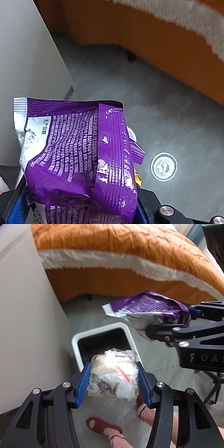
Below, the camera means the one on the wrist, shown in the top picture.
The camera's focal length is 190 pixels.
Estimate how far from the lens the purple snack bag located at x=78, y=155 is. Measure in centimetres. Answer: 9.8 cm
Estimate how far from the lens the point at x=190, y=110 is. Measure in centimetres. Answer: 67.8 cm
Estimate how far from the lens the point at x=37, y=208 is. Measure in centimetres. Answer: 8.2 cm
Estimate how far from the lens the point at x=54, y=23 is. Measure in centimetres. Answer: 63.6 cm
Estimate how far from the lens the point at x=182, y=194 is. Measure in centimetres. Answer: 58.7 cm
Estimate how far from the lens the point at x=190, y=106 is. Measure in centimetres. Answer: 68.3 cm
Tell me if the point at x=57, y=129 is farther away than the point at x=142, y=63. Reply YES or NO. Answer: NO
